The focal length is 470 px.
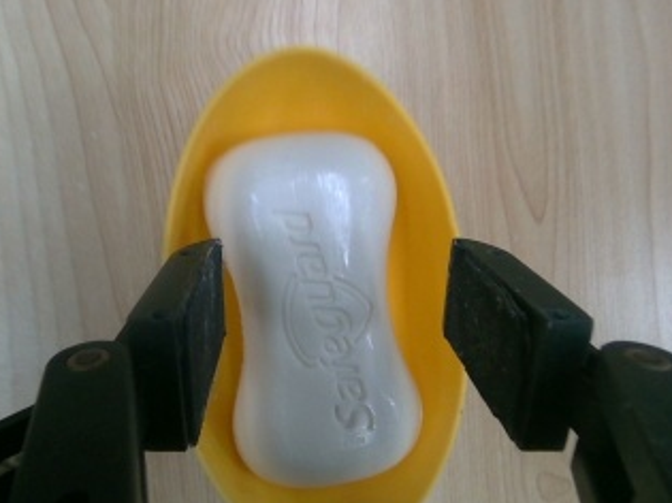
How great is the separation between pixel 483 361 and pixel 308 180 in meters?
0.06

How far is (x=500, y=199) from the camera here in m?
0.18

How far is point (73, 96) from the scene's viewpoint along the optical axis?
152 mm

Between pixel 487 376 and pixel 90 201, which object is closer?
pixel 487 376

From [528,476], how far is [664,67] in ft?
0.57

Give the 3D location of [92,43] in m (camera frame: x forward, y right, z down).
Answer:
(0.153, -0.084, -0.072)

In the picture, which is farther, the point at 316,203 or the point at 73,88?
the point at 73,88

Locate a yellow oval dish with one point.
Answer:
[318,86]

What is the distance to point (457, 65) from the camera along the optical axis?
0.18 m

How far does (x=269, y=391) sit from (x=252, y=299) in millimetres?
20

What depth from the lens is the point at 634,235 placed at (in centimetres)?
19.5

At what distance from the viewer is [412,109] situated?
0.18m

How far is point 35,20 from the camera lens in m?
0.15

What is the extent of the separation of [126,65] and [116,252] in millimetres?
65

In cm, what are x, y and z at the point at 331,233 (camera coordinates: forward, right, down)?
(11.8, -0.1, -0.5)

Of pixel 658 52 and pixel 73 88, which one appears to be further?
pixel 658 52

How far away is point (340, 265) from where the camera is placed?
100 millimetres

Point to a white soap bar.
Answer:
(312, 316)

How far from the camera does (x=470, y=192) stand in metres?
0.18
